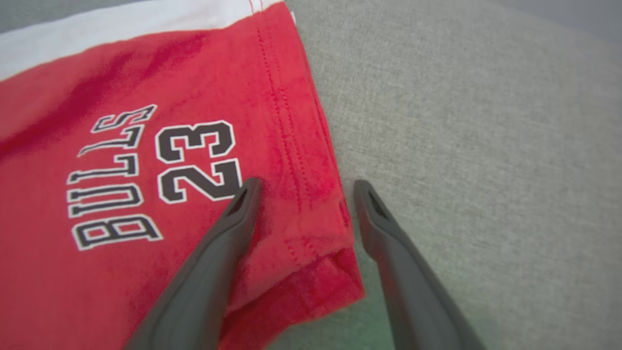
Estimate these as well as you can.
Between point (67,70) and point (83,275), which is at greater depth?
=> Point (67,70)
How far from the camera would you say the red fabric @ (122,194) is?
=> 9.7 centimetres
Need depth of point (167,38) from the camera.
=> 12.4 centimetres
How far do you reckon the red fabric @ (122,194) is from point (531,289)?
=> 18.5 centimetres
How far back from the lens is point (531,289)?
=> 10.3 centimetres
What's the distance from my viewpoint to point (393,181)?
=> 11.3 centimetres
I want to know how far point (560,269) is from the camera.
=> 10.6 centimetres
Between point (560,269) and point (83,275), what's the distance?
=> 20.6 centimetres
